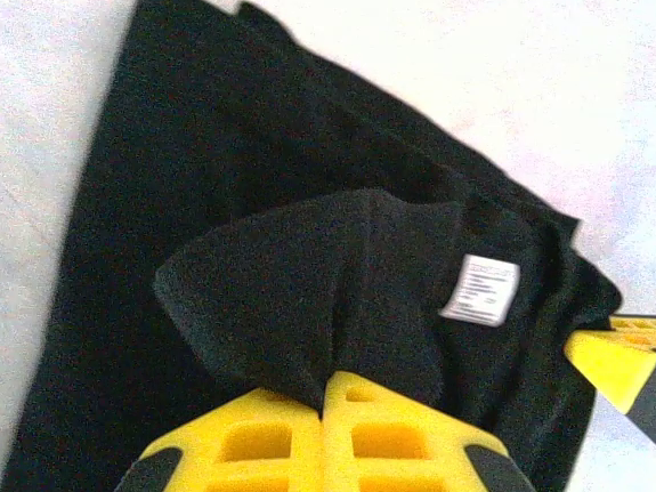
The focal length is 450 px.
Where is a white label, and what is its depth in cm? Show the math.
Location: (479, 291)
Endpoints: (470, 322), (495, 259)
Apparent span = sqrt((495 - 470)^2 + (322 - 259)^2) = 68 px
Physical span: about 2.7 cm
Distance from the camera = focal length * physical span / apparent span = 450 * 2.7 / 68 = 17.9 cm
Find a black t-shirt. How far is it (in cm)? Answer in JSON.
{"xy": [244, 239], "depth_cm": 9.1}
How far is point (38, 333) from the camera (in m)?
0.106
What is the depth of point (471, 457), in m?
0.060
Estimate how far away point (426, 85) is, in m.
0.175
